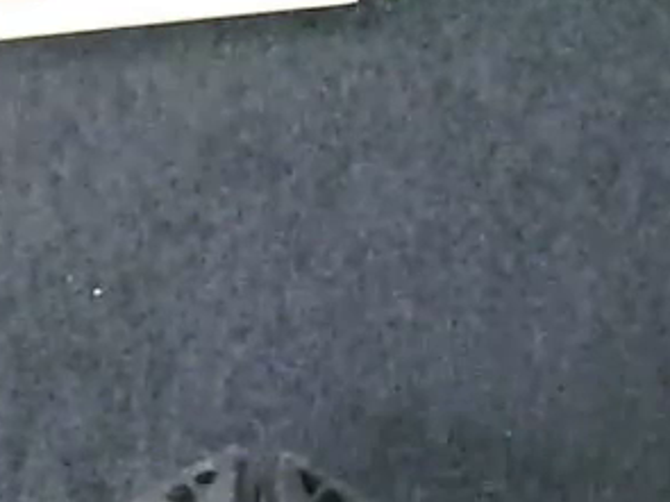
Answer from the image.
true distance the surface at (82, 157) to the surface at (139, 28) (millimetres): 21
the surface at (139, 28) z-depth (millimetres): 151
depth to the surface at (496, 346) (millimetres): 140
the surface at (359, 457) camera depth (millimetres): 138
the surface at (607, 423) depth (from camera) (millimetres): 137
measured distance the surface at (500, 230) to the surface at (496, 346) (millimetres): 16
